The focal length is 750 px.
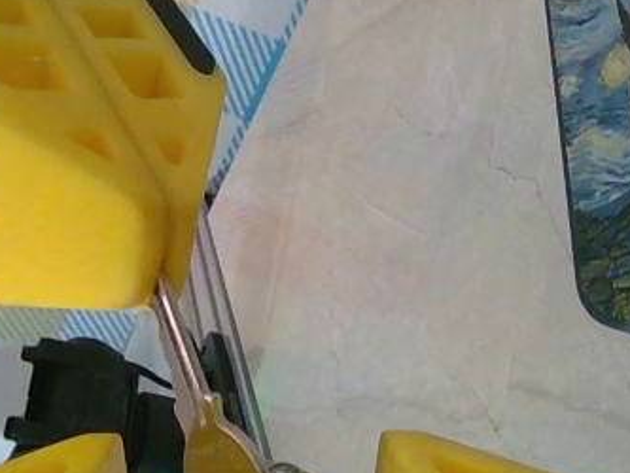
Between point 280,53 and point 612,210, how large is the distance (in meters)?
0.559

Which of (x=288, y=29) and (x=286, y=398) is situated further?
(x=288, y=29)

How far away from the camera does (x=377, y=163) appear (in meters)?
0.448

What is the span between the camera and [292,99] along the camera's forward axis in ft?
1.975

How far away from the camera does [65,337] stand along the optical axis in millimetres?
808

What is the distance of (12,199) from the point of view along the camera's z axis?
0.084m

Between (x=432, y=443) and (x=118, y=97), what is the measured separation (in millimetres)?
58

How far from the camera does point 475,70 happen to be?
1.258ft

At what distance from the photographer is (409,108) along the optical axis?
43.4 centimetres

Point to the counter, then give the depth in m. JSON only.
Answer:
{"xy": [436, 209], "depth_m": 0.384}

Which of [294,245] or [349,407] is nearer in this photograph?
[349,407]

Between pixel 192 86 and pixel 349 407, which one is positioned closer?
pixel 192 86

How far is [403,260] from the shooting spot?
1.301 ft

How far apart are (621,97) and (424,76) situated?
0.243m

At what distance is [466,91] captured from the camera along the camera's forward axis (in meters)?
0.388

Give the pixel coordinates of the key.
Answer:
(212, 468)

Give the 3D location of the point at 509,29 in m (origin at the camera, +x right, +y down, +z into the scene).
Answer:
(0.095, -0.102, 0.369)

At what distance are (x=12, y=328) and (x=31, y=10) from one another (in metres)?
0.744

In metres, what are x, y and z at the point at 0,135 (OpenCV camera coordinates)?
(-0.036, -0.012, 0.081)
